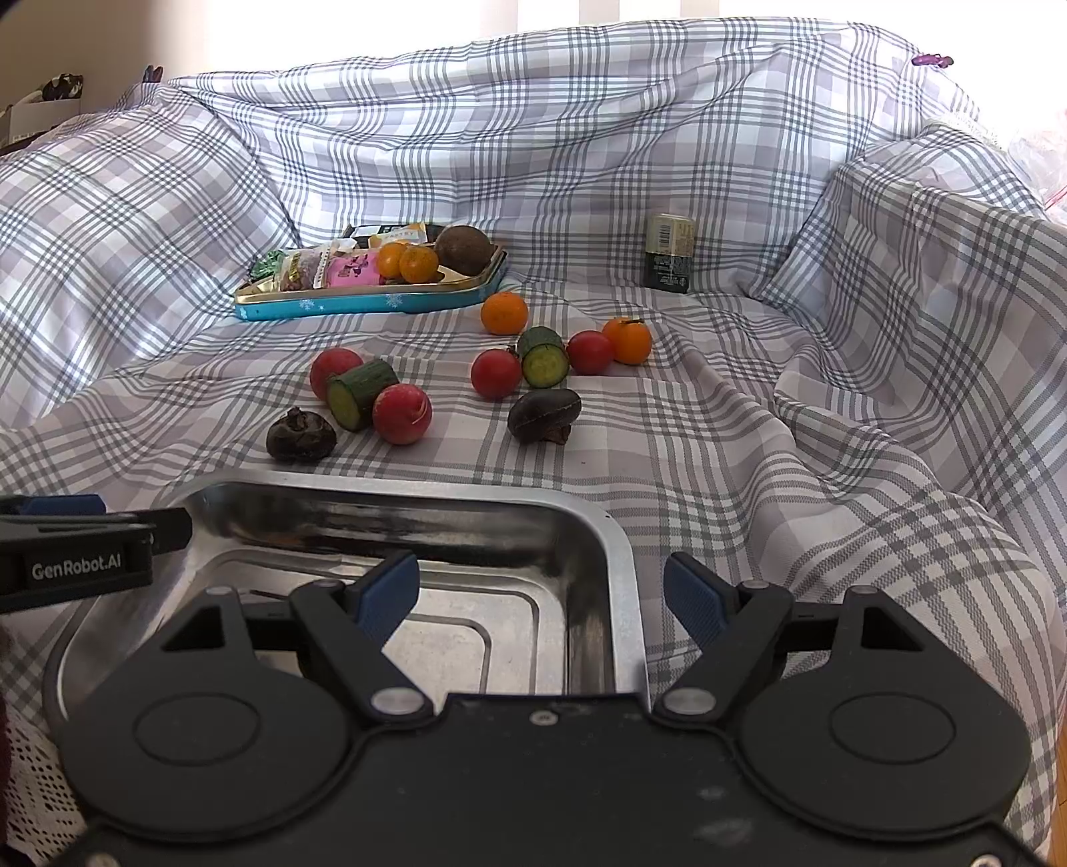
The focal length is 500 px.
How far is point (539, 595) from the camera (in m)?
0.225
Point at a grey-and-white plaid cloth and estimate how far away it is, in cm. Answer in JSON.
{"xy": [733, 467], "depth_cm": 28.1}
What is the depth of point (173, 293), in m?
0.432
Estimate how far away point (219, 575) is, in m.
0.216
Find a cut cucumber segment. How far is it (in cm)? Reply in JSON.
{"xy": [359, 394], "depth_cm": 28.9}
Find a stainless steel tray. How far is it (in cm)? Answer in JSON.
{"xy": [620, 547], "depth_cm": 21.4}
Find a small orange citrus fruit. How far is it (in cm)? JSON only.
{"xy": [628, 340], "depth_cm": 37.0}
